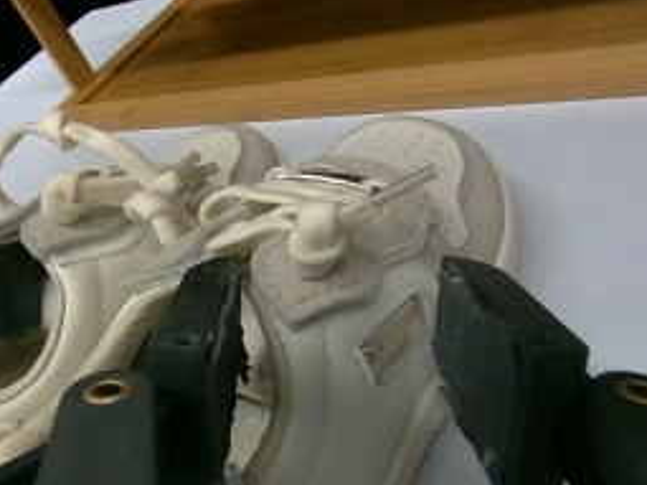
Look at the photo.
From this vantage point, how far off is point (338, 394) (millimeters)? Roughly 91 millimetres.
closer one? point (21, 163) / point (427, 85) Closer: point (427, 85)
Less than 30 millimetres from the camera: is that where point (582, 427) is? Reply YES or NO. NO
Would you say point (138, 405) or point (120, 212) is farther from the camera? Point (120, 212), by depth.
